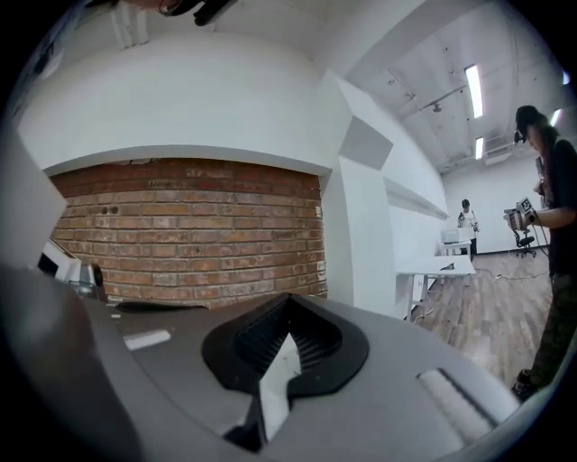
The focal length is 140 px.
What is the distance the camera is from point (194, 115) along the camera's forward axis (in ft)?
1.31

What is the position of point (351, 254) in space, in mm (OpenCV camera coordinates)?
(267, 121, 578)

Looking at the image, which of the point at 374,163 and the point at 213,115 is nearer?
the point at 213,115

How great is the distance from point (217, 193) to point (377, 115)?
3.494 ft

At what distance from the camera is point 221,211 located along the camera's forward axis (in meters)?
0.54

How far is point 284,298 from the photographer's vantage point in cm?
10.1

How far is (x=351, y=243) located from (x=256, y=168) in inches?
22.60

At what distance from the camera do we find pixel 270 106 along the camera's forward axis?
0.56m

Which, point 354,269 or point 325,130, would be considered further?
point 325,130

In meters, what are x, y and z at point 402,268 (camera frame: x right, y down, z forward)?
(0.936, 0.342, 0.940)

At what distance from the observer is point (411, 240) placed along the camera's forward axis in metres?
1.31

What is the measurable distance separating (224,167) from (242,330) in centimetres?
67.4

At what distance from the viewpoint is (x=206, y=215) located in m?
0.51

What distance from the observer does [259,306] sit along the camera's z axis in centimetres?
8.0

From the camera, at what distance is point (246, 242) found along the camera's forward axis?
0.57 metres

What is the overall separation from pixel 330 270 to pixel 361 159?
652 millimetres

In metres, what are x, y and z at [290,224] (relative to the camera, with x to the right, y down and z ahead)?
(-0.005, -0.019, 0.675)

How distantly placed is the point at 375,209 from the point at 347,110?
1.768 feet

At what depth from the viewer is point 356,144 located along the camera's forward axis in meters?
0.61

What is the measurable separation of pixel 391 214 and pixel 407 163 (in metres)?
0.73

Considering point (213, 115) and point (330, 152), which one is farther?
point (330, 152)
